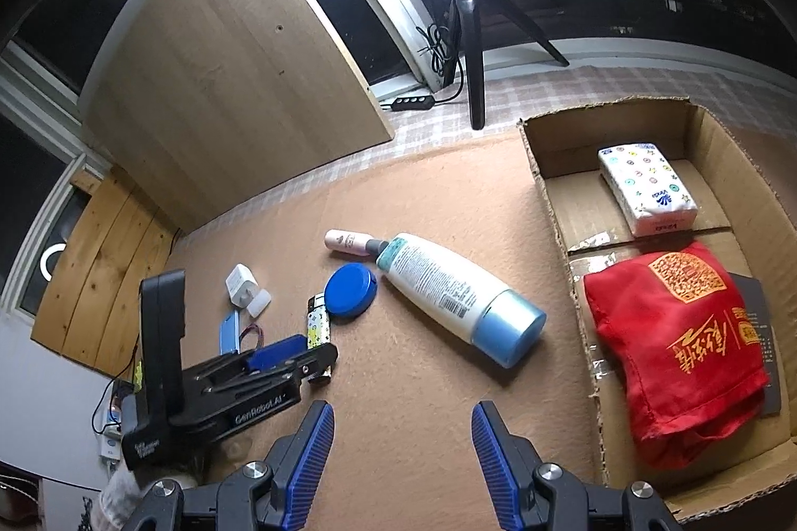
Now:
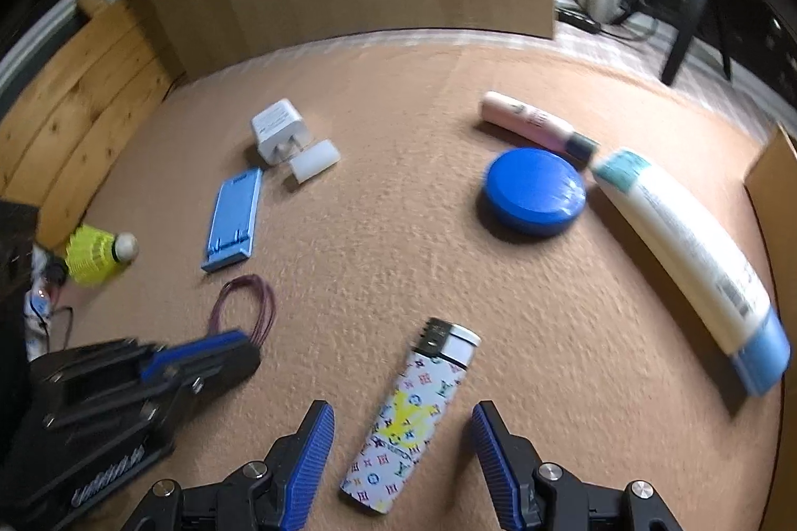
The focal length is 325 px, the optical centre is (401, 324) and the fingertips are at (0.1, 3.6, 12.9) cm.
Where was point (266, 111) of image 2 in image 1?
[230, 275]
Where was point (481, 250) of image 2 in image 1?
[329, 334]
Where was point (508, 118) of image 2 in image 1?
[338, 247]
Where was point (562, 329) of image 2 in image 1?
[365, 363]
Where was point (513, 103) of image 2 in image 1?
[337, 236]
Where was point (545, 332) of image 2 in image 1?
[357, 368]
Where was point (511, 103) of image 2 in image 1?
[336, 236]
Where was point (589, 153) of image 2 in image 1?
[376, 251]
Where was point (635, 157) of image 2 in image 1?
[398, 241]
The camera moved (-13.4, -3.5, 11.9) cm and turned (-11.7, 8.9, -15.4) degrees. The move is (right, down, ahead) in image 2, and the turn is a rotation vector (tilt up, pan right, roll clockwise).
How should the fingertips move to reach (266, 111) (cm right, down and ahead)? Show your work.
In image 1: (230, 275)
Lens distortion: large, but it has little effect on this depth
Corrected for the turn = (230, 275) rotated by (11.7, -8.9, 15.4) degrees = (177, 135)
Disparity in x = 177 - 266 = -89 px
Pixels from centre = 177 - 401 = -224 px
Depth = (focal length * move right - pixels from centre * move ahead) / disparity = (325 * (-13.4) - (-224) * 11.9) / (-89) = (-4355 - (-2665.6)) / (-89) = -1689.4 / (-89) = 19.0 cm
Right of the camera ~ -10.2 cm
Down from the camera ~ -16.1 cm
From the fingertips = (right, down, depth) - fingertips = (-10.2, -16.1, 19.0) - (0.1, 3.6, 12.9) = (-10.3, -19.7, 6.1) cm
Between the fingers? no
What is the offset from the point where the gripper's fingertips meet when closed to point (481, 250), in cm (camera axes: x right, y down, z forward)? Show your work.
In image 1: (329, 334)
Lens distortion: small
Corrected for the turn = (329, 334) rotated by (11.7, -8.9, 15.4) degrees = (281, 238)
Disparity in x = 281 - 481 = -200 px
Pixels from centre = 281 - 401 = -120 px
Depth = (focal length * move right - pixels from centre * move ahead) / disparity = (325 * (-13.4) - (-120) * 11.9) / (-200) = (-4355 - (-1428)) / (-200) = -2927 / (-200) = 14.6 cm
Right of the camera ~ 3.8 cm
Down from the camera ~ -3.5 cm
From the fingertips = (right, down, depth) - fingertips = (3.8, -3.5, 14.6) - (0.1, 3.6, 12.9) = (3.7, -7.1, 1.7) cm
Between the fingers? no
